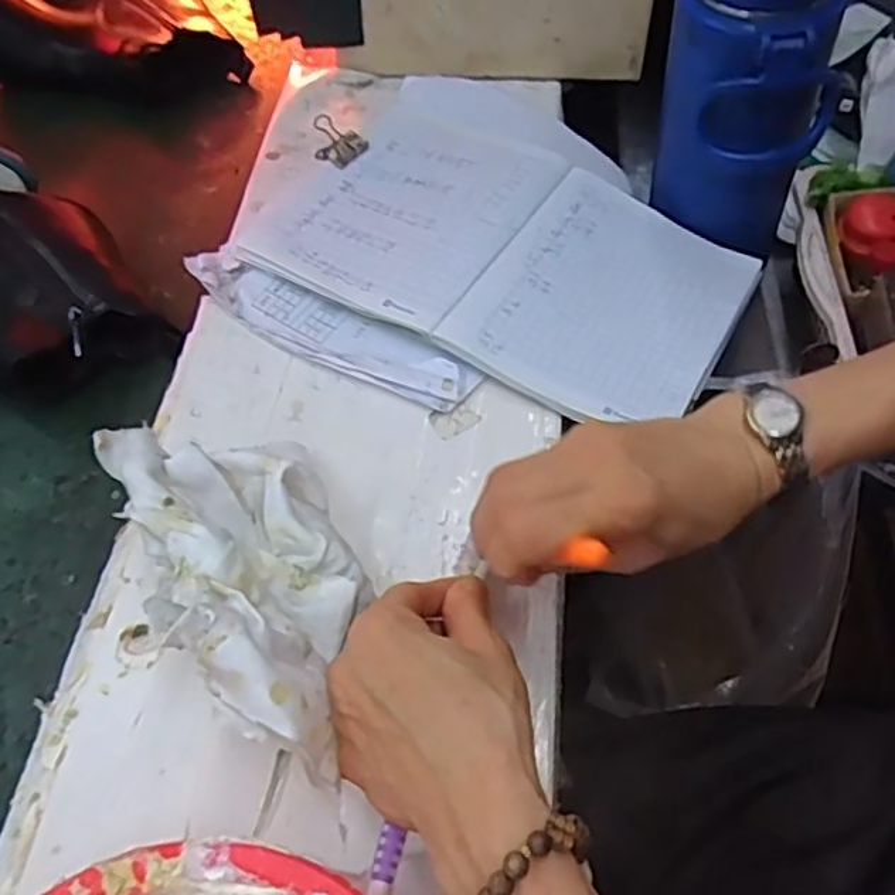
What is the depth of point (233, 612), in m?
0.327
